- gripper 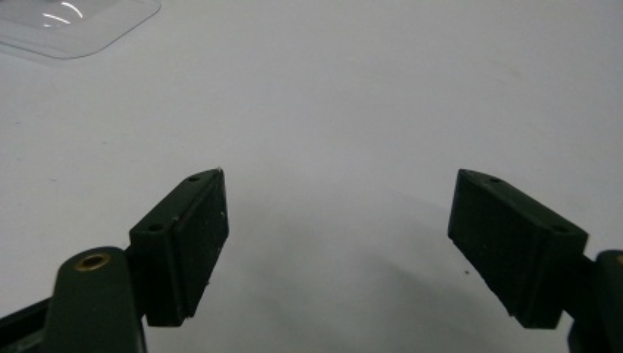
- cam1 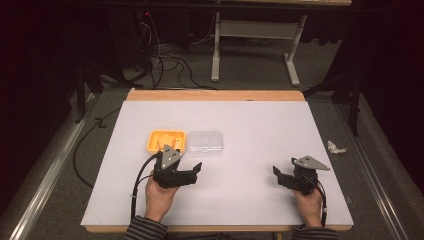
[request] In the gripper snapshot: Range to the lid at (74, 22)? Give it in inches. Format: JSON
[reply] {"result_in": 9.4}
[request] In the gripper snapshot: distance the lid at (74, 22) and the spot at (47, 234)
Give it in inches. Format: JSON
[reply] {"result_in": 7.4}
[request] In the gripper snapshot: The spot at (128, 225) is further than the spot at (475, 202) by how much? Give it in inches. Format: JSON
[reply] {"result_in": 2.1}
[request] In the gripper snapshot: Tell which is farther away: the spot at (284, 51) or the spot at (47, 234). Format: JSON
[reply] {"result": "spot at (284, 51)"}
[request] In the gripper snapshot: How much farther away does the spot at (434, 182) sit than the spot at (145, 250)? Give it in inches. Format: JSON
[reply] {"result_in": 3.6}
